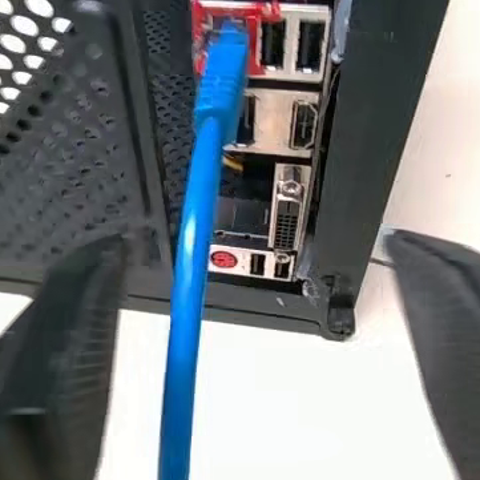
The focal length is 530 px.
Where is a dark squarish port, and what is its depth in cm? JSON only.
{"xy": [311, 32], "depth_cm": 11.8}
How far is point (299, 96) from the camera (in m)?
0.131
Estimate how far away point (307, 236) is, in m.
0.170
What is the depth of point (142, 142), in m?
0.145
